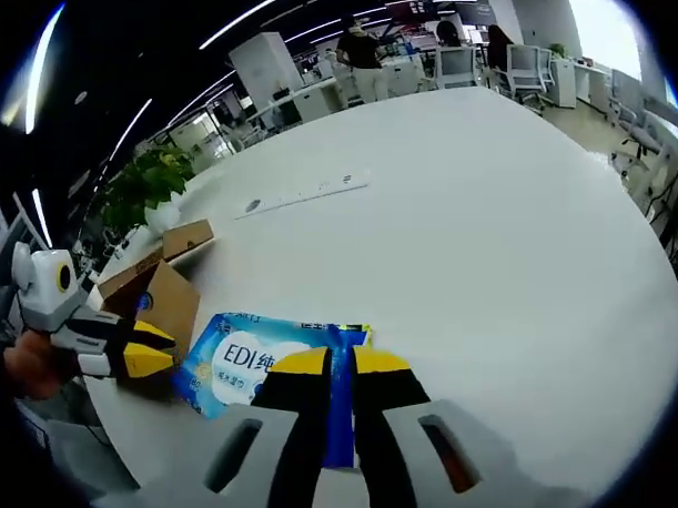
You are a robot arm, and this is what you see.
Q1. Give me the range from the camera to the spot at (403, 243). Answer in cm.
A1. The camera is 25.4 centimetres from the spot at (403, 243).

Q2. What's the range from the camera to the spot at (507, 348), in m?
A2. 0.140 metres, roughly.

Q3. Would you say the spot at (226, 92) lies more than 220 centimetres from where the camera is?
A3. yes

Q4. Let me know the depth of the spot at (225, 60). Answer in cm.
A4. Approximately 365.9 centimetres.

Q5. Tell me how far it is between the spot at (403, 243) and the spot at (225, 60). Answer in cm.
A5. About 638.6 centimetres apart.

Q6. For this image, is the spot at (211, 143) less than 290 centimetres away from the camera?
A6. no

